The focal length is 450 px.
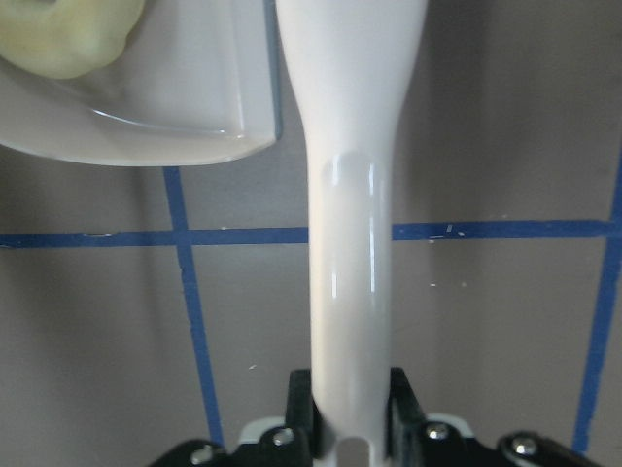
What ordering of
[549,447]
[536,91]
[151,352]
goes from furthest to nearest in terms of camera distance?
[151,352] → [536,91] → [549,447]

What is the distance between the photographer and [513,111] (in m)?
0.220

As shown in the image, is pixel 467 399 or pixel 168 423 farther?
pixel 168 423

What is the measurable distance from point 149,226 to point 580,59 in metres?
0.244

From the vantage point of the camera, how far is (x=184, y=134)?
0.809ft

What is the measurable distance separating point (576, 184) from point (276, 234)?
0.526ft

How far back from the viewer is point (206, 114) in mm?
241

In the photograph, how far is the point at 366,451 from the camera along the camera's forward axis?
13.5cm

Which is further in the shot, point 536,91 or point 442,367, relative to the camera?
point 442,367

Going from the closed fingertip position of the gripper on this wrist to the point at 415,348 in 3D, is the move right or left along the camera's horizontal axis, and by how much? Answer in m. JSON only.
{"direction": "right", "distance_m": 0.050}

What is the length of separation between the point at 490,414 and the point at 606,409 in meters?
0.067

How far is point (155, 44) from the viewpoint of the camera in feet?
0.764

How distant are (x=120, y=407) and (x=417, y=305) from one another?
8.98 inches

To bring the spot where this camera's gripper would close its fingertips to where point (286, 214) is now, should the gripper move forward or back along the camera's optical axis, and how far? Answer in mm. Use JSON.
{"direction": "forward", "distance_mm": 97}

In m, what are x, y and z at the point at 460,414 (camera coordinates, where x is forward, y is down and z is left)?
(0.285, 0.114, -0.094)

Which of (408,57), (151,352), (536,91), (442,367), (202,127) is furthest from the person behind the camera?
(151,352)

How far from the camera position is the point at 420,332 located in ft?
0.883

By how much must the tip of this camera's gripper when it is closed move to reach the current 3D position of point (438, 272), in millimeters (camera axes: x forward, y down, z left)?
(94, -37, -59)

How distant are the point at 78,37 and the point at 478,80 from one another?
0.666ft

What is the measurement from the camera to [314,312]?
5.36 inches

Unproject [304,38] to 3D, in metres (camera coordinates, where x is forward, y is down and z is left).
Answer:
(0.126, -0.055, 0.002)

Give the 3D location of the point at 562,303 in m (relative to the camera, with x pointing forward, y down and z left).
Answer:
(0.249, 0.038, -0.138)

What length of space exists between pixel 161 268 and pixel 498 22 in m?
0.228

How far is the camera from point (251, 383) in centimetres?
30.2

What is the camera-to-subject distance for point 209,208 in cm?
26.3

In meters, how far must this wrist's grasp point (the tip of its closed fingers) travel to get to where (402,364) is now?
0.128

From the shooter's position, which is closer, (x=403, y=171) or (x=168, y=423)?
(x=403, y=171)
